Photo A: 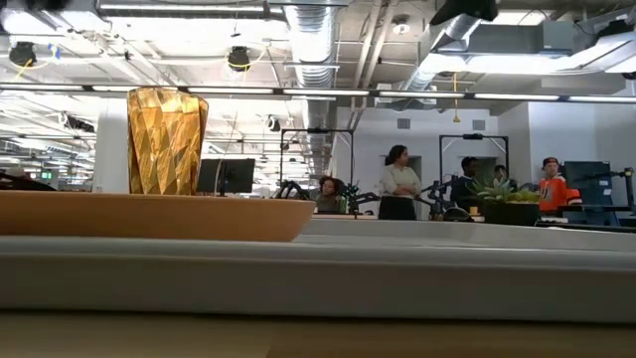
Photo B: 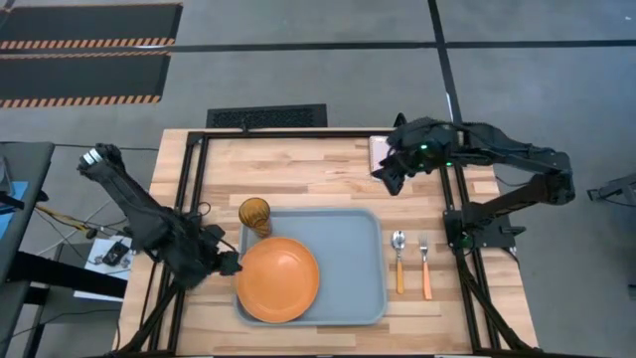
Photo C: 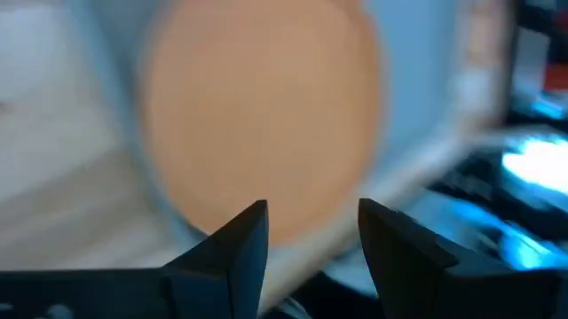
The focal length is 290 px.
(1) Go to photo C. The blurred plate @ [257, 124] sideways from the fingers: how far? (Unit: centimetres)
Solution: Left by 3.8 cm.
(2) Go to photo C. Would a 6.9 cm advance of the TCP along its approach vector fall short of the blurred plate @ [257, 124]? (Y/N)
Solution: Y.
